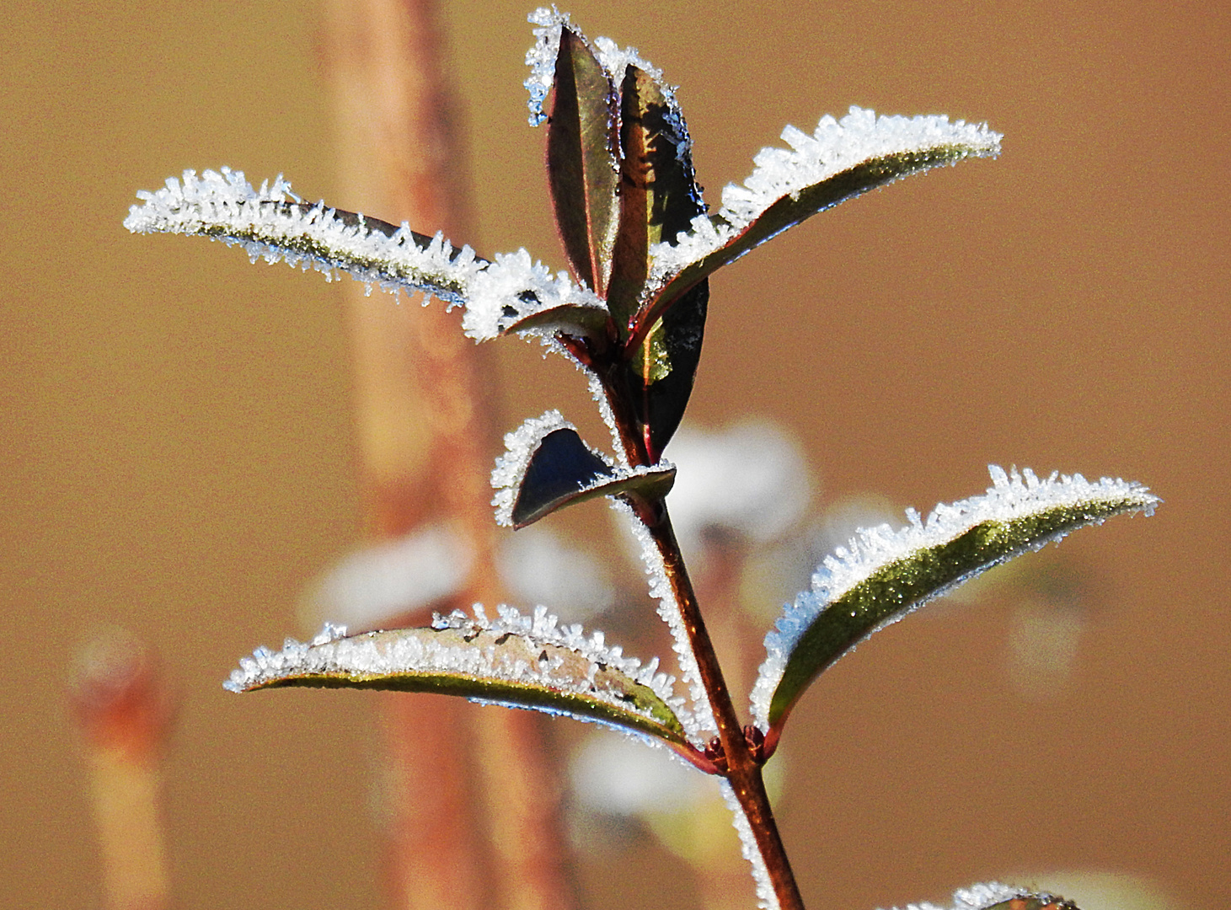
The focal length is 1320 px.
Depth of the dark purple leaf at pixel (584, 159) from the viewer? Tell me briefly.
Answer:
96 mm or so.
